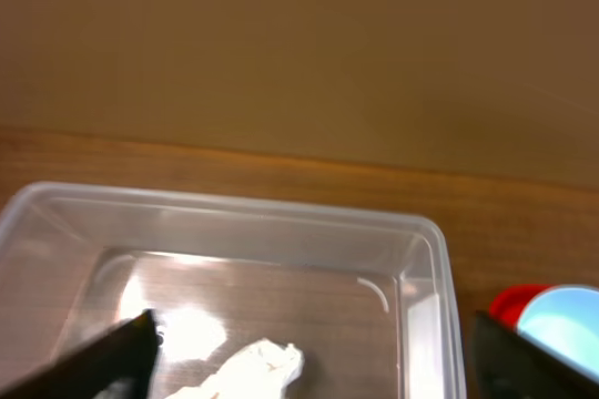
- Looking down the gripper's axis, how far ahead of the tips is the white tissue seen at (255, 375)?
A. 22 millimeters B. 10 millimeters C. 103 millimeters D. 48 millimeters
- C
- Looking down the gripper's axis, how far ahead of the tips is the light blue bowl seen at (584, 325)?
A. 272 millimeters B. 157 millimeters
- B
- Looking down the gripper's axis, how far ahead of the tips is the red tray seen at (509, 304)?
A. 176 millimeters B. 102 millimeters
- A
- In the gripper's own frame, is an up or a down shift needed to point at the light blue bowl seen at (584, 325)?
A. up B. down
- B
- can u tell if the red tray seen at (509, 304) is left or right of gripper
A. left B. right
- B
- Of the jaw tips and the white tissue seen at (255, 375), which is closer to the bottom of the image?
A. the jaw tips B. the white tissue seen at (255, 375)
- B
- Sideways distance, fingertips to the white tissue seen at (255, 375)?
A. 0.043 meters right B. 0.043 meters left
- B
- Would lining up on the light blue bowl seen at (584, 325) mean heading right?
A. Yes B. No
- A
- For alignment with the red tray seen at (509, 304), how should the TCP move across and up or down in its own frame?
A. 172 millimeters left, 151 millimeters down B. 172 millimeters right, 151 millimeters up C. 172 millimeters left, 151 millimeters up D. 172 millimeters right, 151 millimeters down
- D
